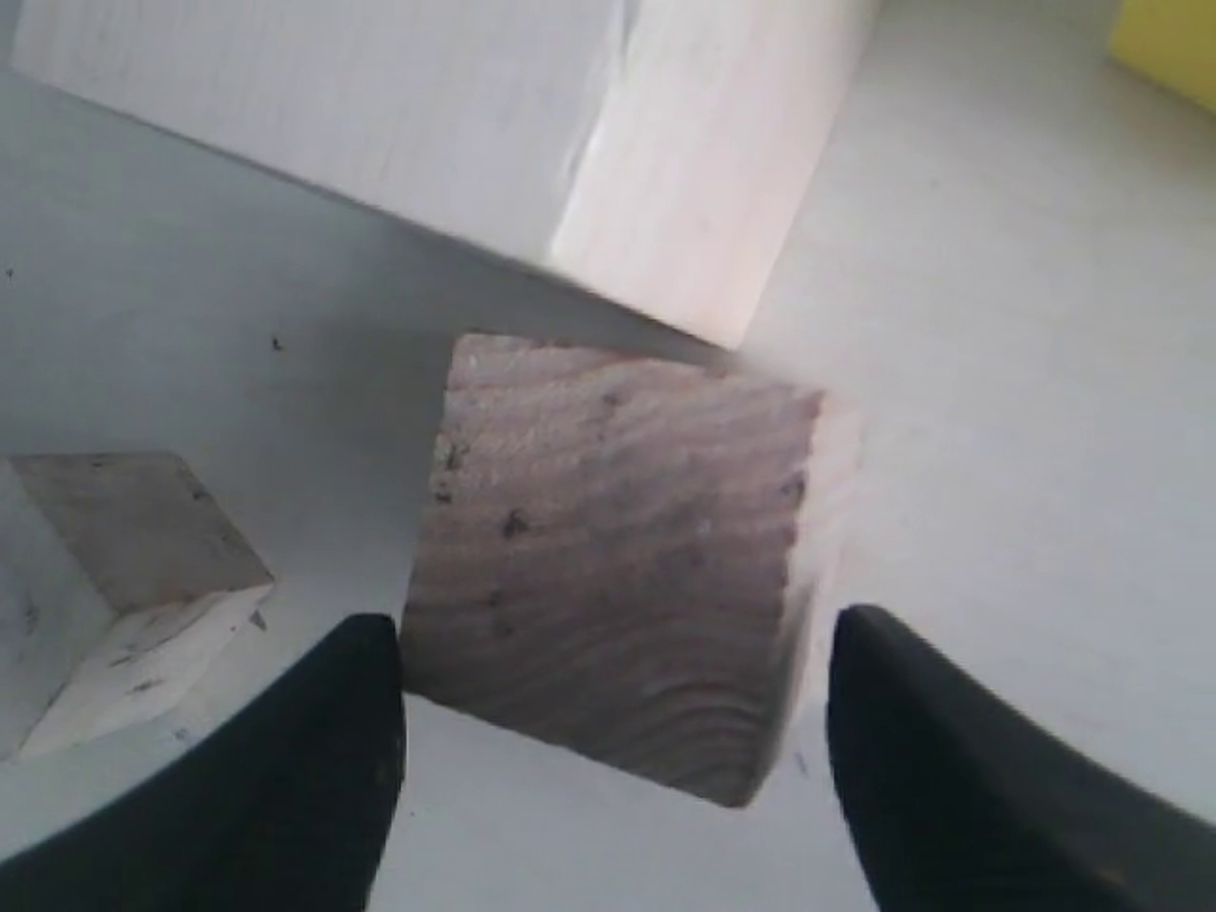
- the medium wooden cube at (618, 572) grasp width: 50 mm
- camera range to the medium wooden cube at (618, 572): 113 mm
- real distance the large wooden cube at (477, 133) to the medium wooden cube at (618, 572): 53 mm
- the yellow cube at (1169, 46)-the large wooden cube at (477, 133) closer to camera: The large wooden cube
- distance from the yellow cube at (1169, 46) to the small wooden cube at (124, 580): 181 mm
